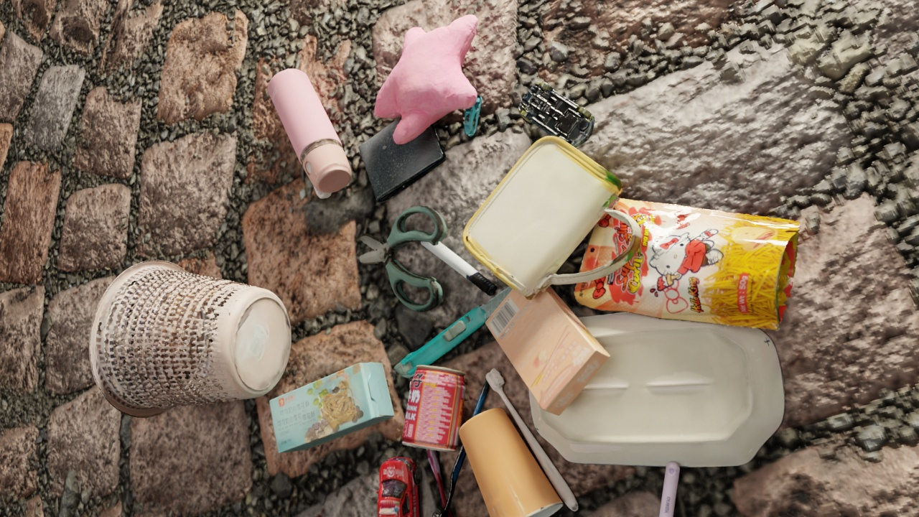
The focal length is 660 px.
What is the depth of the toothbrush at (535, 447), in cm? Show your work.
Edges: (489, 371), (574, 511)
True size across the view: about 18.4 cm
Size in pixels = sqrt((574 - 489)^2 + (511 - 371)^2) = 164 px
Depth = focal length * true size / size in pixels = 660 * 18.4 / 164 = 74.0 cm
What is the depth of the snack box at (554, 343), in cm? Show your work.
Edges: (504, 299), (582, 390)
True size across the view: about 13.0 cm
Size in pixels = sqrt((582 - 504)^2 + (390 - 299)^2) = 120 px
Depth = focal length * true size / size in pixels = 660 * 13.0 / 120 = 71.5 cm
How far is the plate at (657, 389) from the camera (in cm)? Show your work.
Edges: (529, 398), (784, 408)
True size across the view: about 26.3 cm
Size in pixels = sqrt((784 - 529)^2 + (408 - 398)^2) = 255 px
Depth = focal length * true size / size in pixels = 660 * 26.3 / 255 = 68.1 cm
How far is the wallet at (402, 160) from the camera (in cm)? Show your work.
Edges: (367, 176), (434, 130)
True size across the view: about 11.1 cm
Size in pixels = sqrt((434 - 367)^2 + (176 - 130)^2) = 81 px
Depth = focal length * true size / size in pixels = 660 * 11.1 / 81 = 90.4 cm
